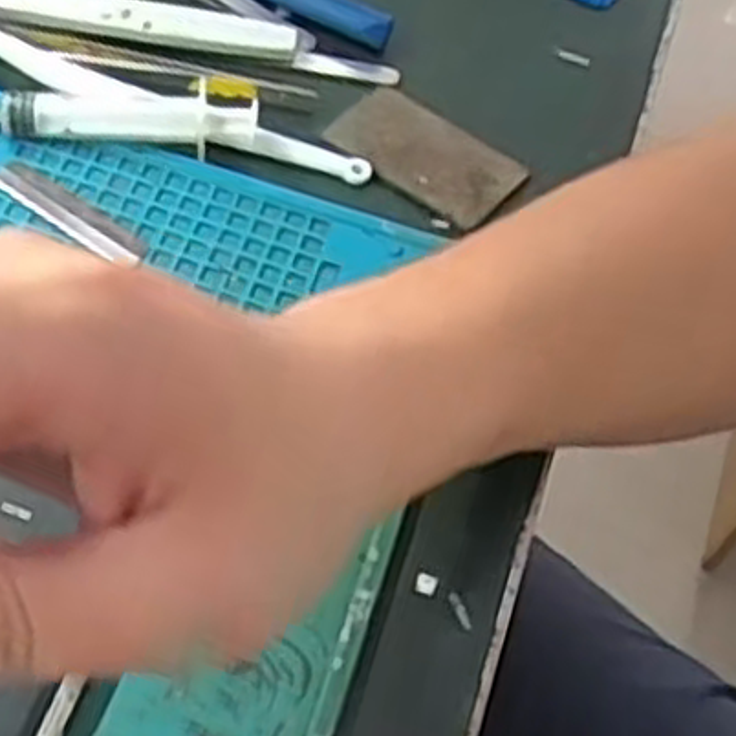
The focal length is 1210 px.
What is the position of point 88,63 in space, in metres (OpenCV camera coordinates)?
(-0.093, -0.102, 0.396)

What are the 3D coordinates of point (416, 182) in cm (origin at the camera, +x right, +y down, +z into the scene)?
(1.4, -5.9, 39.2)

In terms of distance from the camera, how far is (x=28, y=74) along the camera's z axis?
388 mm

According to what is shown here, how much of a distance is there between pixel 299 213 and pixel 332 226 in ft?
0.037

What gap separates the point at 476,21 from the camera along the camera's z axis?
450 millimetres

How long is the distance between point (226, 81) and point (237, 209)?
2.15 inches

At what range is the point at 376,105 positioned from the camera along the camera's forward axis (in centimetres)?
41.1

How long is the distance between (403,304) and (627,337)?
0.055 metres

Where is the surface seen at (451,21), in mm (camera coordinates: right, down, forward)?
(28, -125, 445)

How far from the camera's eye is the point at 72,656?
0.177 m

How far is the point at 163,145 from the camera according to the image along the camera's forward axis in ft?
1.243

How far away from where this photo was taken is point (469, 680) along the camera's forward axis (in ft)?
0.973

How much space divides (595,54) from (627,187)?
0.461 feet

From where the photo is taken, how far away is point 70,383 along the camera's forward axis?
0.536ft

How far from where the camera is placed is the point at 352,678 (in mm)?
289

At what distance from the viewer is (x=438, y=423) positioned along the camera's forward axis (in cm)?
24.1
